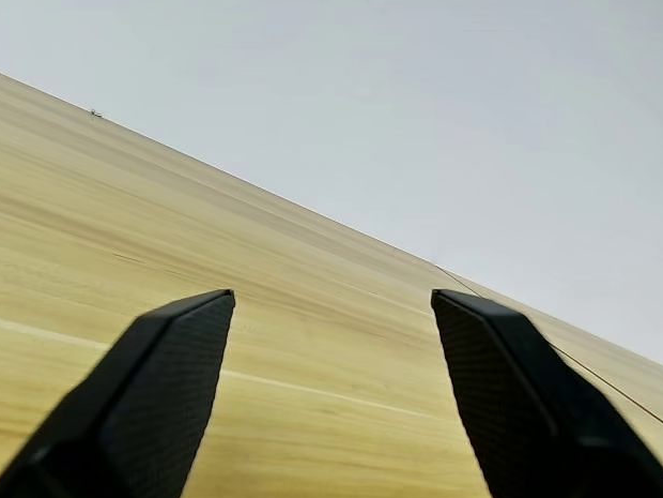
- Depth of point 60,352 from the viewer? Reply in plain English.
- The camera is 13.7 cm from point 60,352.
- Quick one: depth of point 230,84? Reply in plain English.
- 55.3 cm or so.
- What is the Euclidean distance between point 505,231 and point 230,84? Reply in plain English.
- About 61.2 cm, straight-line.
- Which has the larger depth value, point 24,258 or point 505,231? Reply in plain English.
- Point 505,231 is further away.
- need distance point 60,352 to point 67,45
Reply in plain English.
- 58.2 cm
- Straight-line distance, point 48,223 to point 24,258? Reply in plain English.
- approx 5.0 cm
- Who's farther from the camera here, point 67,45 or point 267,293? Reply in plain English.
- That would be point 67,45.
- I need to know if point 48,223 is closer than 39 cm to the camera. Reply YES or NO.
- YES
